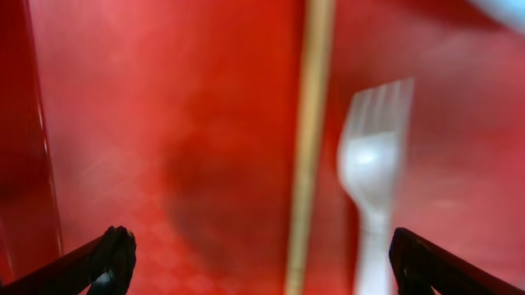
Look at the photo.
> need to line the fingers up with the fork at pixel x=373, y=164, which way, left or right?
right
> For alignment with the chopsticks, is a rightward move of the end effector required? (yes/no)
Yes.
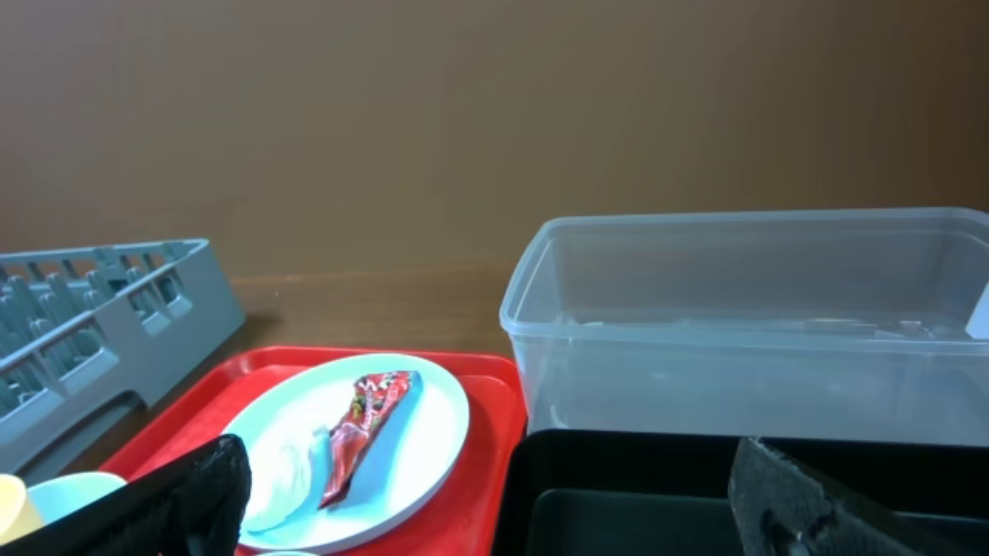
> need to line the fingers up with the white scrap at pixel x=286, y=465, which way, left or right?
left
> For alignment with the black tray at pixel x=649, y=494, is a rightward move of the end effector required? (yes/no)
Yes.
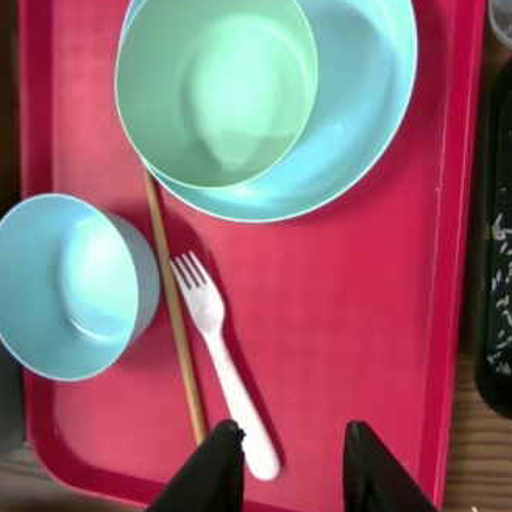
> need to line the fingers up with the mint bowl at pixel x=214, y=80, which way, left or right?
left
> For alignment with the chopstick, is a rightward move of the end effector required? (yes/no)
No.
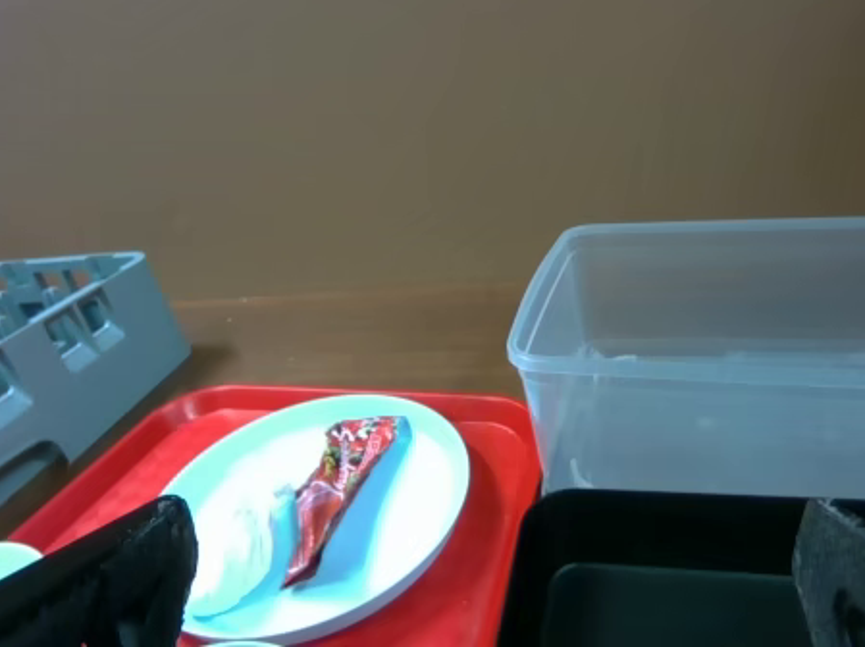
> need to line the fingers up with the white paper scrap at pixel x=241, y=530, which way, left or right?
left
